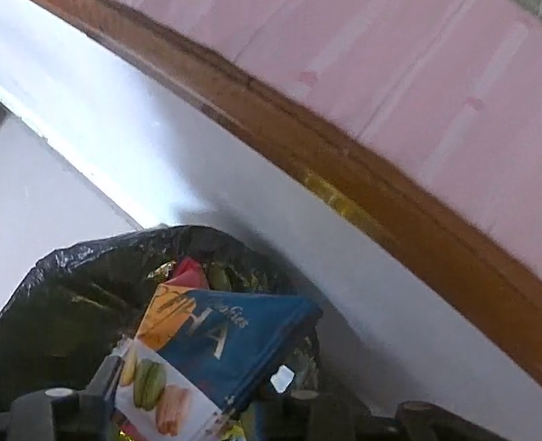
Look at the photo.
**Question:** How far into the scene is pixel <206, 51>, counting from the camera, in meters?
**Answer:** Roughly 0.154 meters

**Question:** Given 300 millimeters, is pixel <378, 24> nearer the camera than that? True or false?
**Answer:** True

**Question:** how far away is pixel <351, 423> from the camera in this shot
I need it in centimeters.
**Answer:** Roughly 8.6 centimeters

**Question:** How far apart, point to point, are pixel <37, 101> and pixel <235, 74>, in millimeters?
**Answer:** Roughly 612 millimeters

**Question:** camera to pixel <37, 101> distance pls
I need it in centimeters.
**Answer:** Roughly 66.2 centimeters

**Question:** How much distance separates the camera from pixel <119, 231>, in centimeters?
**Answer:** Roughly 81.9 centimeters

